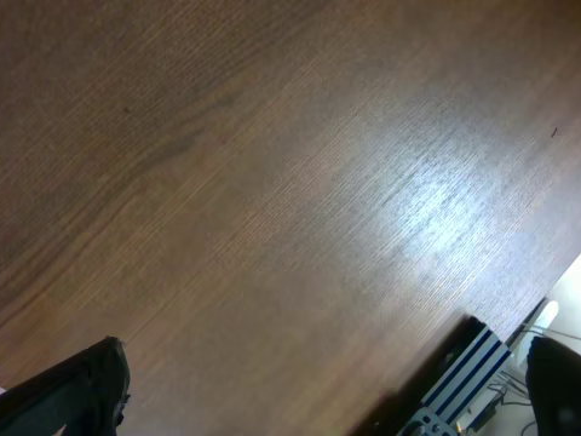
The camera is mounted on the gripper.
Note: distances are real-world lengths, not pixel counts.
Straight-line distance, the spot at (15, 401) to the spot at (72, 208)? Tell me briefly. approx 25.2 centimetres
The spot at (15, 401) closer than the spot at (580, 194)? Yes.
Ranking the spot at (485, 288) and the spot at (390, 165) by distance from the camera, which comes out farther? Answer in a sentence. The spot at (485, 288) is deeper.
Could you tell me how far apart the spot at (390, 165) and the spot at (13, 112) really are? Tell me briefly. 28.5 centimetres
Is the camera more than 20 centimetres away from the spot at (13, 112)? Yes.
